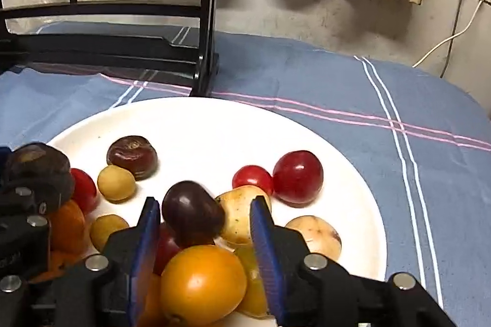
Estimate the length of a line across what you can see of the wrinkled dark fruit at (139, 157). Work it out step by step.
True size ≈ 4.1 cm
Opposite edges: (112, 143), (156, 167)
Size in pixels = √((156 − 112)² + (167 − 143)²) = 50 px
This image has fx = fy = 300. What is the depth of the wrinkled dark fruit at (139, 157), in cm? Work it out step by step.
Distance from the camera = focal length × true size ÷ size in pixels = 300 × 4.1 ÷ 50 = 24.6 cm
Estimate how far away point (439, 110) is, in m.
0.314
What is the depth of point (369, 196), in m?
0.187
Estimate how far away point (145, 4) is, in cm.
31.4
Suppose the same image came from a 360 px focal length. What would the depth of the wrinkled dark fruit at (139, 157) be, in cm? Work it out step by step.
Distance from the camera = focal length × true size ÷ size in pixels = 360 × 4.1 ÷ 50 = 29.5 cm
